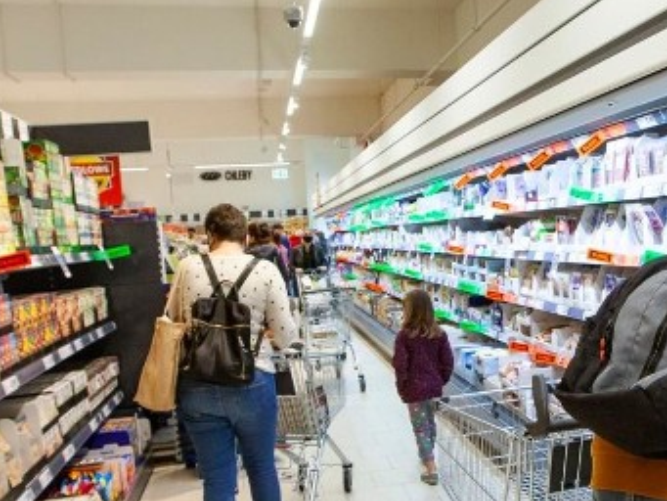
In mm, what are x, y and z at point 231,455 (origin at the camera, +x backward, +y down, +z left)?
(-3630, 986, 450)

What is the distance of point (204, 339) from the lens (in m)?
3.53

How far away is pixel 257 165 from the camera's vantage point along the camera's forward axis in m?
23.6

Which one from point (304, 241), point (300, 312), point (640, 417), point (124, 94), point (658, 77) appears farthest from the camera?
point (124, 94)

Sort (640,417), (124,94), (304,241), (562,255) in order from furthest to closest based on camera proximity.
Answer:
(124,94) > (304,241) > (562,255) > (640,417)

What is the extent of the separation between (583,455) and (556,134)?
252cm

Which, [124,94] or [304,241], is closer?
[304,241]

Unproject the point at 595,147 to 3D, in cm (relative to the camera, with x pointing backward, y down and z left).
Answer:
(-411, -60, -154)

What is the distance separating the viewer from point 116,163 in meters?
8.61

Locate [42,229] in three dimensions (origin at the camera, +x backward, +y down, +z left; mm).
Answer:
(-4151, -89, 1427)

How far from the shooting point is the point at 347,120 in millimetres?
17286

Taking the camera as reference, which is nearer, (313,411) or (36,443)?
(36,443)

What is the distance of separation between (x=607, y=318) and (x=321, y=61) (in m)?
9.20

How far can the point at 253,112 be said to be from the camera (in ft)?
59.2

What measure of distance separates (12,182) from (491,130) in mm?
3094

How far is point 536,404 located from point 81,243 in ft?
11.7

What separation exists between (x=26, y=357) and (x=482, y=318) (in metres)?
4.11

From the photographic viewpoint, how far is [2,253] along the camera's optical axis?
349cm

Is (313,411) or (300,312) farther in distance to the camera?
(300,312)

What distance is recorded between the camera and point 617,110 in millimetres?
3324

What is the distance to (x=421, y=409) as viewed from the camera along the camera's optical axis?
16.2 ft

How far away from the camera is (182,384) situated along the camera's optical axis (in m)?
3.64

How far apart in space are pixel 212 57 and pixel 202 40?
0.81 ft
